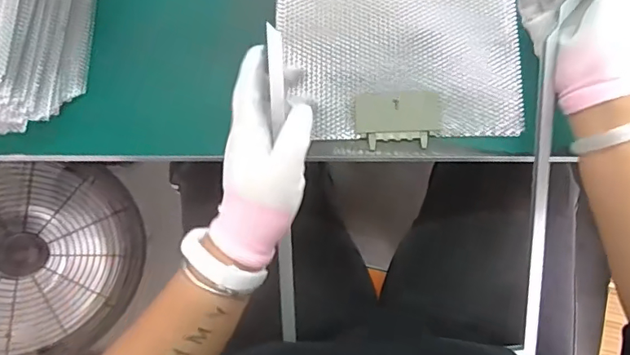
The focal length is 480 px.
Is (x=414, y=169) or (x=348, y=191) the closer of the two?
(x=414, y=169)

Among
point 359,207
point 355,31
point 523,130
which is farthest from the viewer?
point 359,207

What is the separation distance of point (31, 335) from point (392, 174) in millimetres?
775

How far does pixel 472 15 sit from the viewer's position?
48.9 cm

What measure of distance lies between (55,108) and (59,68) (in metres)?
0.040

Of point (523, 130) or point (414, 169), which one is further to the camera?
point (414, 169)

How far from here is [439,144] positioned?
47.4cm

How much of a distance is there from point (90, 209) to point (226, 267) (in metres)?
0.790

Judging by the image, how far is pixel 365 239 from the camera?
1208 mm

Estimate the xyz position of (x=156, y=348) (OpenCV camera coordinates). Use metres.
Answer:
(-0.118, 0.132, 0.406)

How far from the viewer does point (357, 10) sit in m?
0.513

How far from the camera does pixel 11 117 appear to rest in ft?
1.586

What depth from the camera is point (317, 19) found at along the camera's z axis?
51.1 centimetres

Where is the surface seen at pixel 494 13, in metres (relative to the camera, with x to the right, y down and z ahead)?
(0.189, -0.173, 0.482)

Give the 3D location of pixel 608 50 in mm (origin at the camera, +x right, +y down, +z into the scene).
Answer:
(233, -101, 348)

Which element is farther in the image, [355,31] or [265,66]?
[355,31]

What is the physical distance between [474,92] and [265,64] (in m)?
0.214

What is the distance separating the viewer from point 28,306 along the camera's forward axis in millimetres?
1014

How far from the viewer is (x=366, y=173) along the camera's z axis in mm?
1195

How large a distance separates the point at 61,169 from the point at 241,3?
0.584 metres

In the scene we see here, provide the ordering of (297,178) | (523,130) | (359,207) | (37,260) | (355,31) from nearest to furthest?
(297,178) < (523,130) < (355,31) < (37,260) < (359,207)

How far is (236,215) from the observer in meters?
0.404

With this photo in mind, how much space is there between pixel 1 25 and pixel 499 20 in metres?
0.448
